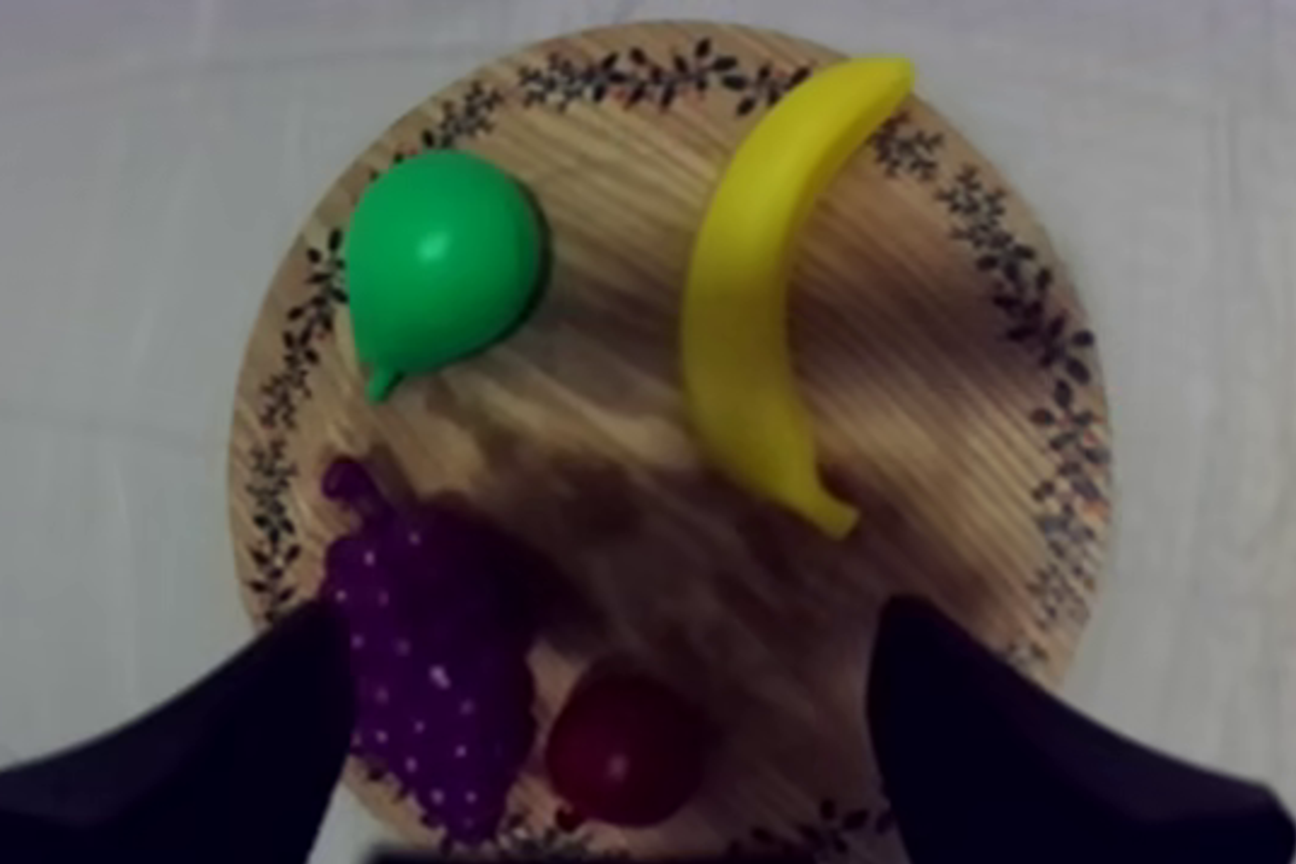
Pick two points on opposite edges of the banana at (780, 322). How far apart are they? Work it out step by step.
True size ≈ 12.5 cm
Opposite edges: (758, 493), (812, 79)
Size in the image = √((812 − 758)² + (493 − 79)²) = 418 px
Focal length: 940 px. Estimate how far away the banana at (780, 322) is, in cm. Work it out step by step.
Depth = focal length × true size ÷ size in the image = 940 × 12.5 ÷ 418 = 28.1 cm
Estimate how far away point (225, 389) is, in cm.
34.5
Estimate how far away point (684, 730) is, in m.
0.28
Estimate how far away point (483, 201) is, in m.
0.27
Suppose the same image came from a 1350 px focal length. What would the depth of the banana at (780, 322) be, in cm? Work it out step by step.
Depth = focal length × true size ÷ size in the image = 1350 × 12.5 ÷ 418 = 40.4 cm
